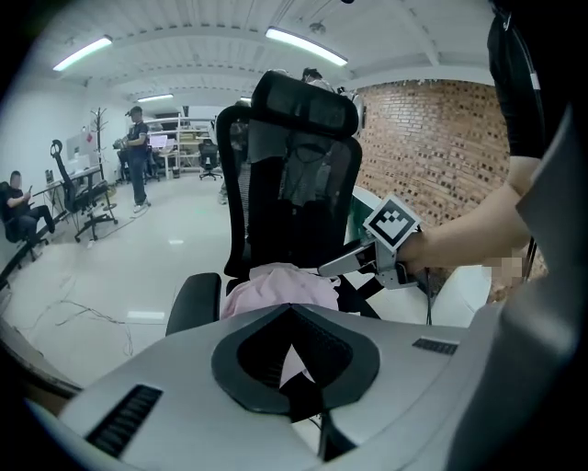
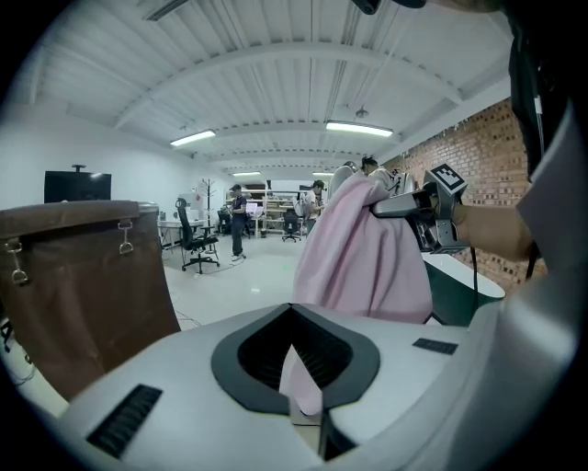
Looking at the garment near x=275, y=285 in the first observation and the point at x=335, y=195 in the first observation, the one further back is the point at x=335, y=195 in the first observation.
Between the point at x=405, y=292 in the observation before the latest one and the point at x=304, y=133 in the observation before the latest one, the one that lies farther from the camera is the point at x=405, y=292 in the observation before the latest one.
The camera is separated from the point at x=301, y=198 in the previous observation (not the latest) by 457 millimetres.
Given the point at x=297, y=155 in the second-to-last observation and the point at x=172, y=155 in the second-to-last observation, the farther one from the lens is the point at x=172, y=155 in the second-to-last observation.
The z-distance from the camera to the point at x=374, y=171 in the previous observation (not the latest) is 1796 millimetres.
